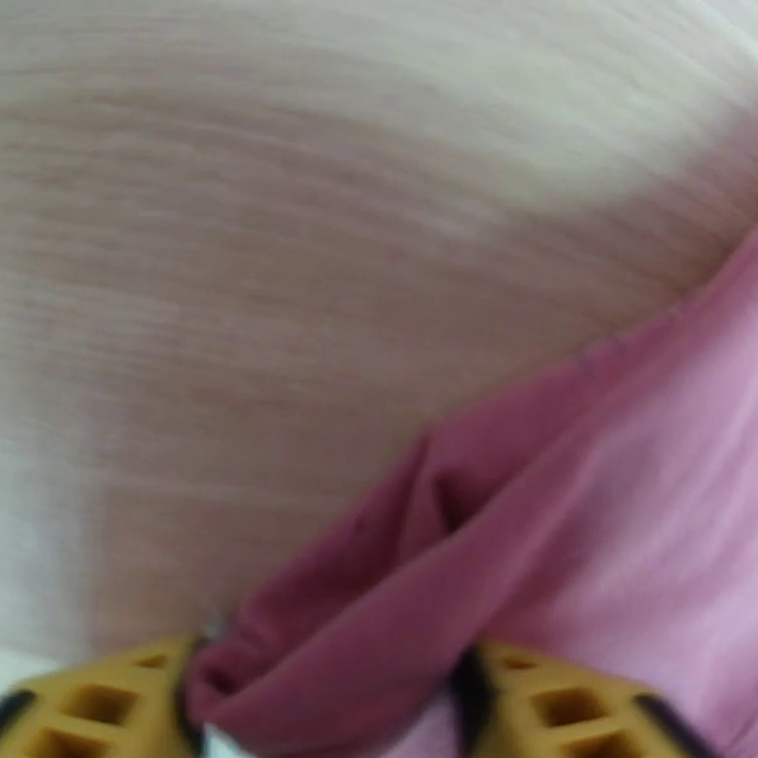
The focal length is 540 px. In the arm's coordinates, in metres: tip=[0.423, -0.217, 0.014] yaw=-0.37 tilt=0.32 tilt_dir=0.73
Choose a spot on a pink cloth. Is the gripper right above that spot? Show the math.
Pink cloth: pixel (620, 516)
Where the gripper would land: (340, 661)
Error right in the image ~ 0.053 m
Error up in the image ~ 0.026 m
Image right, in the arm's axes = (cos(yaw), sin(yaw)) = (cos(-0.37), sin(-0.37)) = (0.932, -0.362)
Image up, in the arm's axes = (-sin(yaw), cos(yaw)) = (0.362, 0.932)
Move = error right * image right + error up * image up = 0.053 * (0.932, -0.362) + 0.026 * (0.362, 0.932) = (0.059, 0.005) m
New position = tip + move = (0.423, -0.217) + (0.059, 0.005) = (0.482, -0.212) m
Distance to move = sqrt(0.059**2 + 0.005**2) = 0.059 m
Lined up (within 0.02 m)? 0.059 >= 0.02, so no
